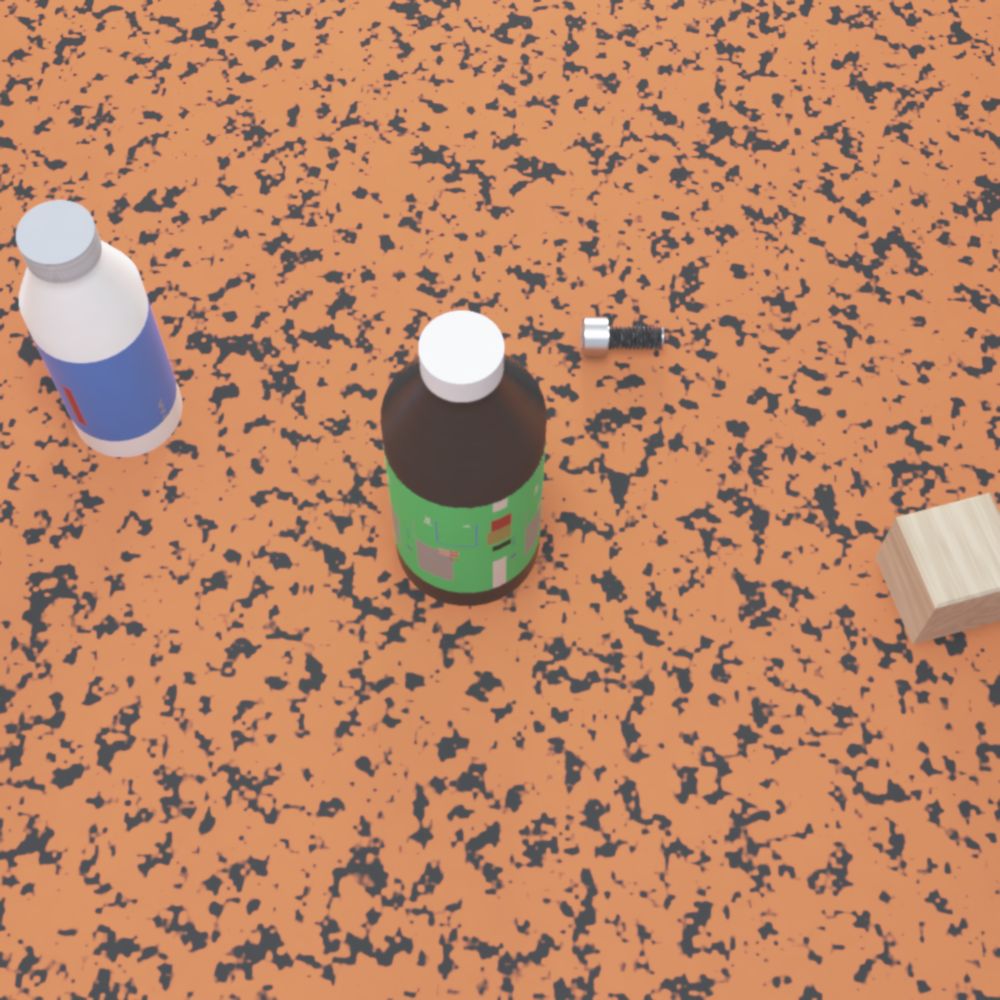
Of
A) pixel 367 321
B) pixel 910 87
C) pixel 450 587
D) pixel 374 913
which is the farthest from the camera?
pixel 910 87

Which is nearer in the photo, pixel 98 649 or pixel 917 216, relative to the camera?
pixel 98 649

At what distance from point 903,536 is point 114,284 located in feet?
1.104

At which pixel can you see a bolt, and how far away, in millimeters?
(617,337), 739 millimeters

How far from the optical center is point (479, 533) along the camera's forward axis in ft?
2.062

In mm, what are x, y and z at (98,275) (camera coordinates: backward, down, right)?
(-628, -88, -157)

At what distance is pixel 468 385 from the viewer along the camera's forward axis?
559 millimetres

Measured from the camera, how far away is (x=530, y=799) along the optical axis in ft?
2.149

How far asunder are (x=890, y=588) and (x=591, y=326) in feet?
0.585

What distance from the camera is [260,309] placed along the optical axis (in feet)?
2.496

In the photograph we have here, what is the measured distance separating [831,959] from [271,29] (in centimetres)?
53.7

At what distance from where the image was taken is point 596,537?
0.708 metres

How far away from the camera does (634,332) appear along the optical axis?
73.9cm

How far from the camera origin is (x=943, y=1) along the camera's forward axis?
84.9 centimetres

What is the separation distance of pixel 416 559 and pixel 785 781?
0.582 ft

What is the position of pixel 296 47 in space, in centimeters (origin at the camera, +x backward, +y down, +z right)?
(-83.3, -23.5, -10.6)

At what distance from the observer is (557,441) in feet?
2.393

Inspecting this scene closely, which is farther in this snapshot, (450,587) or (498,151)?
(498,151)
